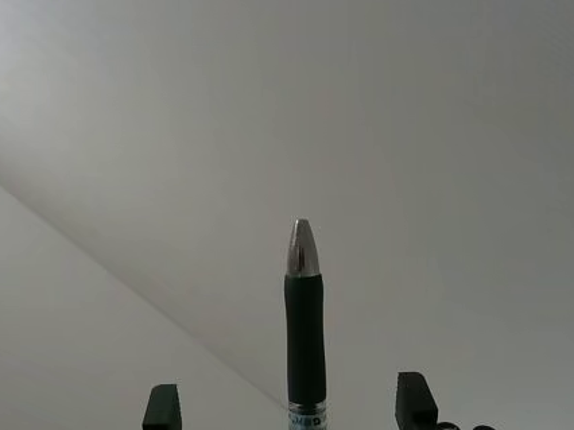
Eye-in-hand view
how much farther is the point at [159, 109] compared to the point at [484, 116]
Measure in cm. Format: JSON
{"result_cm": 14.7}
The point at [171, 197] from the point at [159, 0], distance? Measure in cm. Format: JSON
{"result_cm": 22.2}
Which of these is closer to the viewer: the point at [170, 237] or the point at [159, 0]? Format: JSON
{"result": "point at [159, 0]"}
